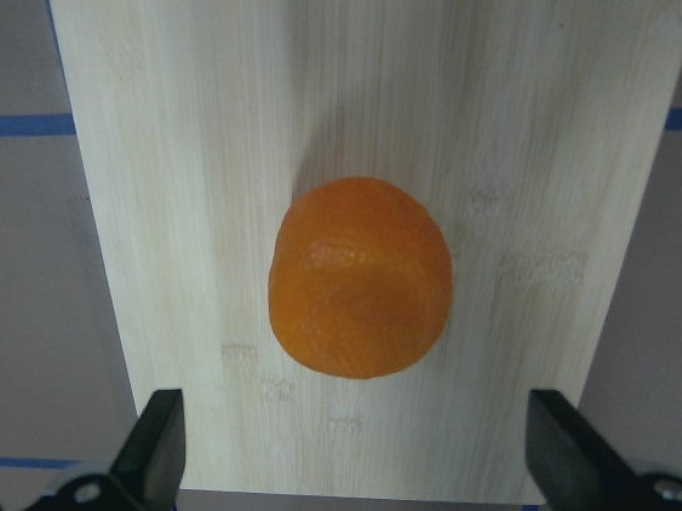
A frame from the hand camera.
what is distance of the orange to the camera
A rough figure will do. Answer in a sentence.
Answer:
The orange is at a depth of 7 in.
